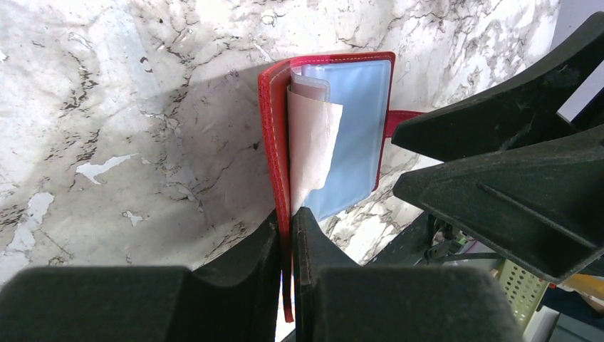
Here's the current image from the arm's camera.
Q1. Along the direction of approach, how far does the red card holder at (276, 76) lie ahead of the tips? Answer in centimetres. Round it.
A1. It's 2 cm.

